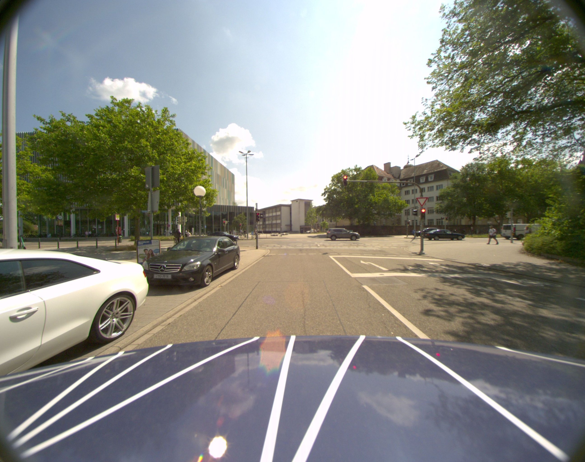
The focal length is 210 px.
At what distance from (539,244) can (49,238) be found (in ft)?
266

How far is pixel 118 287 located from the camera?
313 centimetres

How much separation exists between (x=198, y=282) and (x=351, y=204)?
1625 inches

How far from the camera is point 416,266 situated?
8.92 meters

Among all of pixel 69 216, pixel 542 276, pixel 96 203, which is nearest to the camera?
pixel 542 276

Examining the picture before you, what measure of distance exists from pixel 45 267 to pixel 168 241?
3483 centimetres

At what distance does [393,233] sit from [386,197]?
9738 mm

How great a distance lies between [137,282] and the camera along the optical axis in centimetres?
358

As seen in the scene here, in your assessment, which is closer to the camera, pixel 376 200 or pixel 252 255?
pixel 252 255

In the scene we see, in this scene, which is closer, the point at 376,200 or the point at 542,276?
the point at 542,276

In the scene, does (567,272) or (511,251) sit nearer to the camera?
(567,272)

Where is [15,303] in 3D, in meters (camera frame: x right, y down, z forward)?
(-2.83, 0.72, 2.09)

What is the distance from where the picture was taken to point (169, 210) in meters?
15.2

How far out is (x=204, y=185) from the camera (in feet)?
53.9

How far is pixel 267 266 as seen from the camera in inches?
396

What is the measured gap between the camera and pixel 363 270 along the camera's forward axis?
8.20 m

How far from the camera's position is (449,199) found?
1894 inches

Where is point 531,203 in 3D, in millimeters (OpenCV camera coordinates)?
(49986, -6201, 43131)

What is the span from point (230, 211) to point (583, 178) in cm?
7236

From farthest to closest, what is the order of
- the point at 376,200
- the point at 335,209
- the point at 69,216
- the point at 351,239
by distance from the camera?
the point at 335,209 → the point at 376,200 → the point at 351,239 → the point at 69,216

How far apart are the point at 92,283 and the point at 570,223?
51.5ft

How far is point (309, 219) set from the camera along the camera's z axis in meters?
64.9

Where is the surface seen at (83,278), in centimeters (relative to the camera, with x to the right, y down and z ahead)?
(-282, 61, 276)
